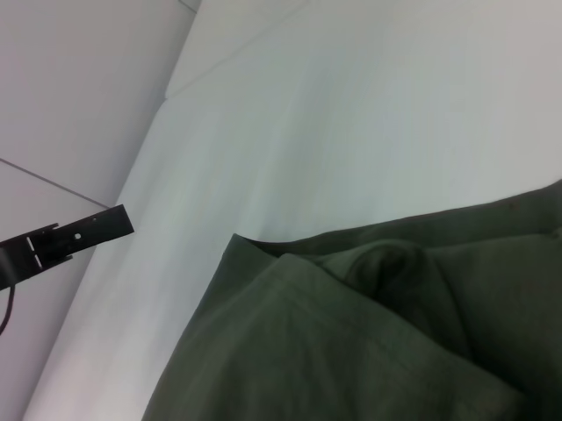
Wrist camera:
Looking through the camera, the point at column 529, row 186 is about 9.7 in away.
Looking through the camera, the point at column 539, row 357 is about 7.3 in away.
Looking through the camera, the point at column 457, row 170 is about 11.3 in away.
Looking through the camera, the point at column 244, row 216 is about 18.5 in away.
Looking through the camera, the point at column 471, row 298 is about 8.4 in away.
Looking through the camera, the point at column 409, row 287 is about 8.8 in away.
